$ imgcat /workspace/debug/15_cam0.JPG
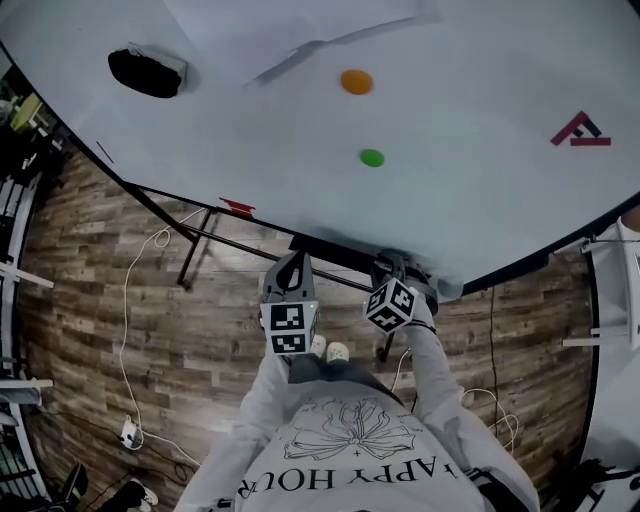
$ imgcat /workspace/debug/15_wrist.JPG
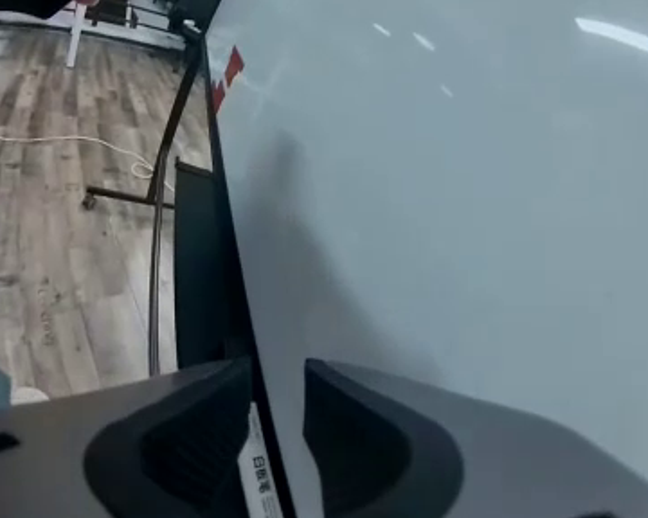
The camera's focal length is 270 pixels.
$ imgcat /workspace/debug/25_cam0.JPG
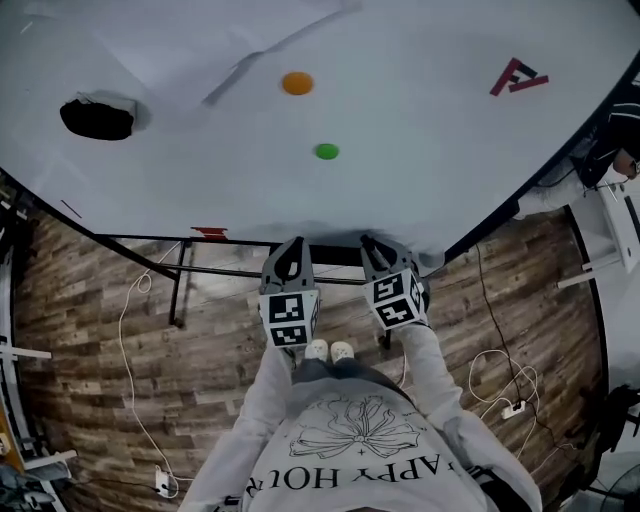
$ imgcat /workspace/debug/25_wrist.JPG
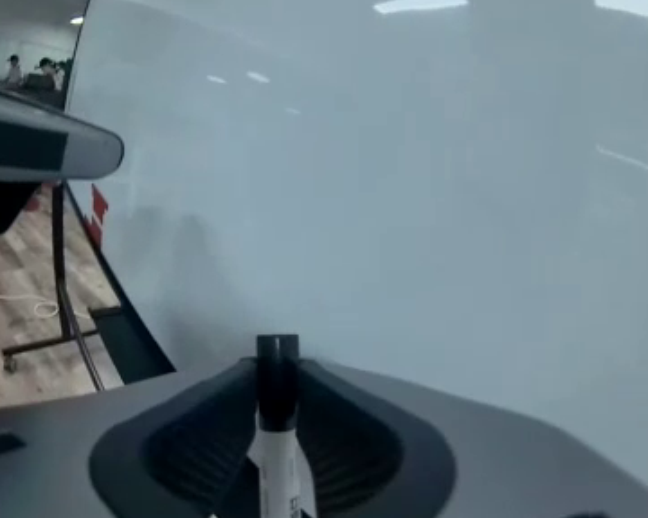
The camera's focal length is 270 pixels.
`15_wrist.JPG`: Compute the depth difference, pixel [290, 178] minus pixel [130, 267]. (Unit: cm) -77.2 cm
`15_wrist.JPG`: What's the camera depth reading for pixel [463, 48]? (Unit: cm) 8.3 cm
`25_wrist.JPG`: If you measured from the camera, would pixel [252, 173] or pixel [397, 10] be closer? Pixel [397, 10]
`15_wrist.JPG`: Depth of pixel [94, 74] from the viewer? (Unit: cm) 141.3 cm
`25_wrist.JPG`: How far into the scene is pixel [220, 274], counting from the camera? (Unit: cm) 17.5 cm
